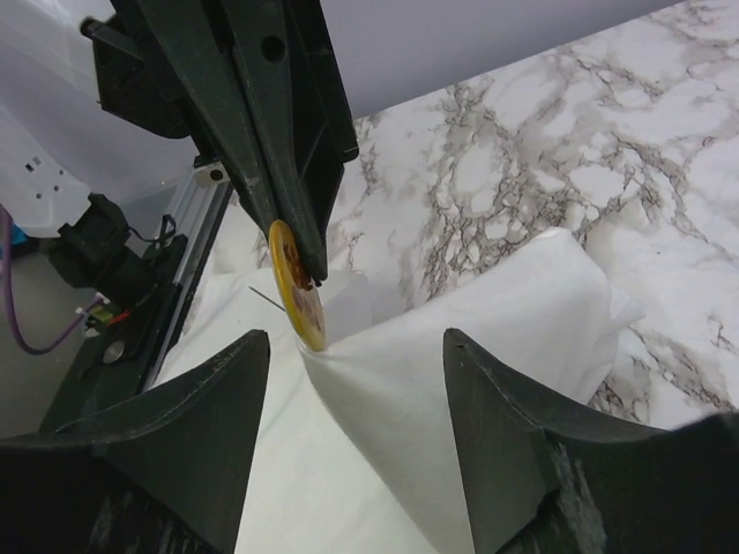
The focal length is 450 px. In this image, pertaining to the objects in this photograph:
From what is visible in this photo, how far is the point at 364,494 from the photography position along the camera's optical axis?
12.37 inches

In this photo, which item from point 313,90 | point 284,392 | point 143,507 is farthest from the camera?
point 284,392

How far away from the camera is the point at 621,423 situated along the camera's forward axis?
7.2cm

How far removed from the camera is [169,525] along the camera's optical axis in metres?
0.07

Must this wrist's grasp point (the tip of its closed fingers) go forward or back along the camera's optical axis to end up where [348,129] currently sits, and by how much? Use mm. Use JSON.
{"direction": "forward", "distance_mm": 58}

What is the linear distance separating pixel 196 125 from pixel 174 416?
158 mm

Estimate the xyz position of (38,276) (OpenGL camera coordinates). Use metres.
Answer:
(-0.564, 0.005, -0.756)

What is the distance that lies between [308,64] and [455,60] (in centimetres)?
51.2

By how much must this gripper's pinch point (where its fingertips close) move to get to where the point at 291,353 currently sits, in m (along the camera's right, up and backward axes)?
(-0.069, -0.049, -0.272)

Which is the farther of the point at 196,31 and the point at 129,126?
the point at 129,126

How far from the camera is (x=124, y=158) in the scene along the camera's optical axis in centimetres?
77.3

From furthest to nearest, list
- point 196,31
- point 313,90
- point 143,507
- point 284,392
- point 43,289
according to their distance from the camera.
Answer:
1. point 43,289
2. point 284,392
3. point 313,90
4. point 196,31
5. point 143,507

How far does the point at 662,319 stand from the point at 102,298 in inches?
25.49

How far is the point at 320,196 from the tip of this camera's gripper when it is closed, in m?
0.07

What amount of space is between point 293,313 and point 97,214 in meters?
0.46

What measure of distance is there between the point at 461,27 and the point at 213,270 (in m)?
0.45

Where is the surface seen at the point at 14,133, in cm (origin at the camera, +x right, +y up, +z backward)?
(-32.4, 13.2, -40.5)

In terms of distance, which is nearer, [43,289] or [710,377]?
[710,377]

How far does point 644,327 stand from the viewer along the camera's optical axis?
0.31m

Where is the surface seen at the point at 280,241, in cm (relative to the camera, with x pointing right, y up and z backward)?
(-2.8, 1.1, -13.8)

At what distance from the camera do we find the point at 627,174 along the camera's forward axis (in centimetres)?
39.9

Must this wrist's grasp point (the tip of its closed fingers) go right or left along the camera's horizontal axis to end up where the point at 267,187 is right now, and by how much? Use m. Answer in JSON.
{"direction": "left", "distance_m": 0.030}

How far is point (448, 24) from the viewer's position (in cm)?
58.9

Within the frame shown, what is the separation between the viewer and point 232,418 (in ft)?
0.35

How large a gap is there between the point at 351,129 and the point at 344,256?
10.86 inches

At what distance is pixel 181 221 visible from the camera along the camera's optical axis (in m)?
0.67

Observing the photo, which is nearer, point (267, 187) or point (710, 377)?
point (267, 187)
